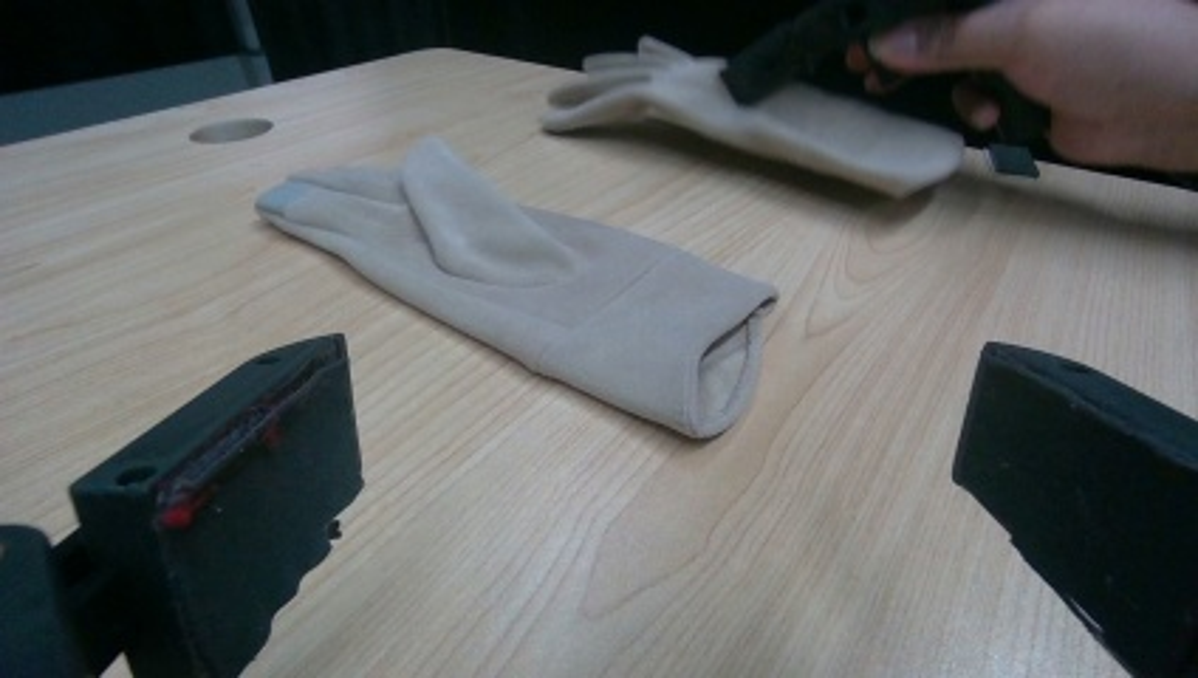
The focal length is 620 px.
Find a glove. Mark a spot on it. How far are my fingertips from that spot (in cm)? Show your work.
Where the fingertips would meet: pixel (651, 380), depth ≈ 11.4 cm
Glove: pixel (826, 134), depth ≈ 31.3 cm
Forward = object depth - fingertip depth = 31.3 - 11.4 = 19.9 cm
Right of the fingertips ≈ 10.7 cm
Down from the fingertips ≈ -11.3 cm
Distance = √(forward² + right² + down²) = √(19.9² + 10.7² + (-11.3)²) = 25.3 cm
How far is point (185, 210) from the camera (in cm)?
30.3
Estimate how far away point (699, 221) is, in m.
0.290
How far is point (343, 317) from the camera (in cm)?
22.8
